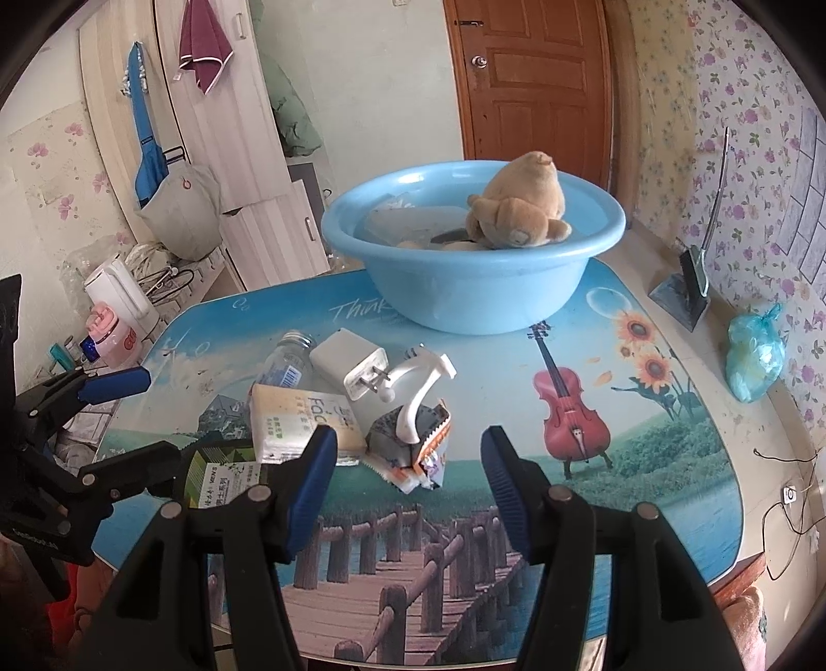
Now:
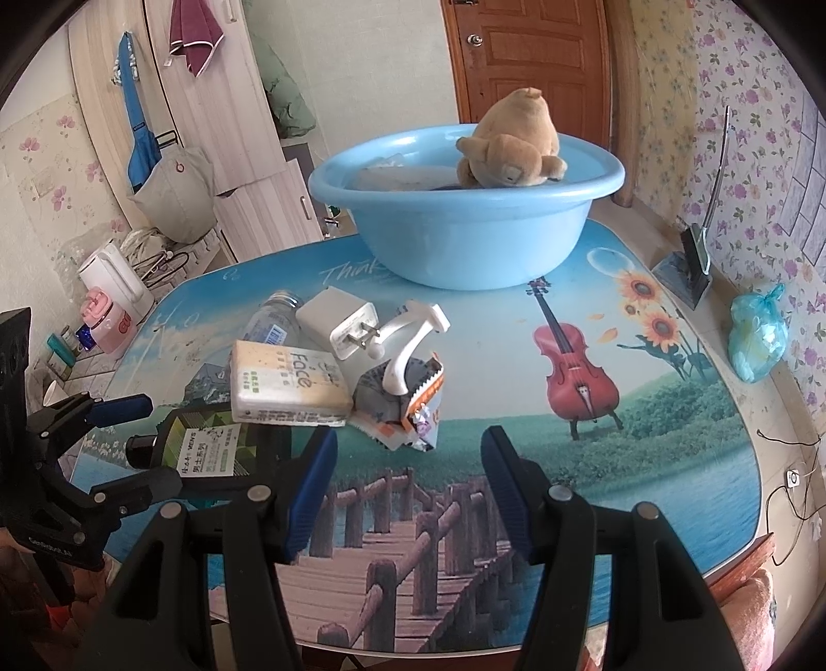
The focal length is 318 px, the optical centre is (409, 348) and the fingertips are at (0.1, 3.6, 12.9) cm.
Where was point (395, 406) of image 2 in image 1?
[407, 451]
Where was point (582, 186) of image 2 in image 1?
[584, 243]
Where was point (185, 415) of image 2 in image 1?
[205, 450]
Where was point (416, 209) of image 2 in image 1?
[427, 266]
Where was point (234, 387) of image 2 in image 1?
[258, 432]
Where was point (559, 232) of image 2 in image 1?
[561, 282]
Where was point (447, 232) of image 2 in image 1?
[456, 285]
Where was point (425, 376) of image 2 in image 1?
[433, 423]
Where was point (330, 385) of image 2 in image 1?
[346, 429]
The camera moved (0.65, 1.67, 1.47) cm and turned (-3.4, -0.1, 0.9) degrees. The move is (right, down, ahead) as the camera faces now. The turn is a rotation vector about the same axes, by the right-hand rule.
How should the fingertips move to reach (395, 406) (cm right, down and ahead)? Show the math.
In image 1: (407, 451)
Lens distortion: too large to triangulate
Depth by eye ≈ 13.7 cm
Right of the camera = (x - centre x) × depth / focal length = (395 - 409) × 13.7 / 318 = -0.6 cm
Down from the camera = (y - centre y) × depth / focal length = (406 - 348) × 13.7 / 318 = 2.5 cm
Offset = (right, down, depth) - fingertips = (-0.6, 2.5, 13.7) - (0.1, 3.6, 12.9) = (-0.7, -1.1, 0.8) cm
Would closing now pinch that exact spot? maybe
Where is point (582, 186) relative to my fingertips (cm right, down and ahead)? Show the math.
In image 1: (584, 243)
Lens distortion: too large to triangulate
Depth by eye ≈ 13.3 cm
Right of the camera ≈ 9.1 cm
Down from the camera ≈ -8.6 cm
Offset = (right, down, depth) - fingertips = (9.1, -8.6, 13.3) - (0.1, 3.6, 12.9) = (9.0, -12.2, 0.4) cm
Would closing now pinch that exact spot? no
